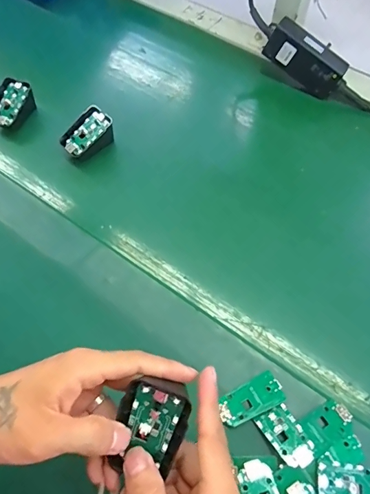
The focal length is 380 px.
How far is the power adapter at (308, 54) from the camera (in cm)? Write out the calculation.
Edge pixels: (271, 34), (337, 85)
Real span ~ 12.0 cm
Span in pixels = sqrt((337 - 271)**2 + (85 - 34)**2) = 83 px
Distance = focal length * real span / span in pixels = 380 * 12.0 / 83 = 54.9 cm
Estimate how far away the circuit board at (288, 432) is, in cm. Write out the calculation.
Edge pixels: (268, 411), (308, 465)
Real span ~ 6.1 cm
Span in pixels = sqrt((308 - 268)**2 + (465 - 411)**2) = 67 px
Distance = focal length * real span / span in pixels = 380 * 6.1 / 67 = 34.6 cm
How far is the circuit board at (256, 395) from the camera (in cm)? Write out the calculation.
Edge pixels: (220, 417), (280, 383)
Real span ~ 6.5 cm
Span in pixels = sqrt((280 - 220)**2 + (417 - 383)**2) = 69 px
Distance = focal length * real span / span in pixels = 380 * 6.5 / 69 = 35.8 cm
